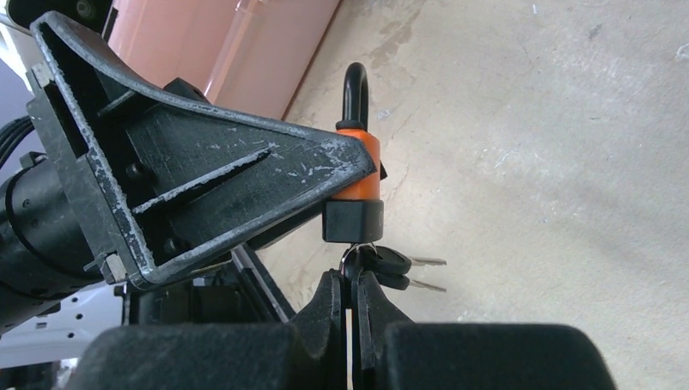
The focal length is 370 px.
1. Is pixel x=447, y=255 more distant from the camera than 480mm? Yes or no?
no
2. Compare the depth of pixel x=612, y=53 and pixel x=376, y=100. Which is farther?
pixel x=376, y=100
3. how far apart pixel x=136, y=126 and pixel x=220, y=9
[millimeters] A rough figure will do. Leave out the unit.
306
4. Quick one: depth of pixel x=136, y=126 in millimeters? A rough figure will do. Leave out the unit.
138
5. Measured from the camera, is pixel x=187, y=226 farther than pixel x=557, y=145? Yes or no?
no
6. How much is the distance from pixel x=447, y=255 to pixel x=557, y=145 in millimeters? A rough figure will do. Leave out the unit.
120
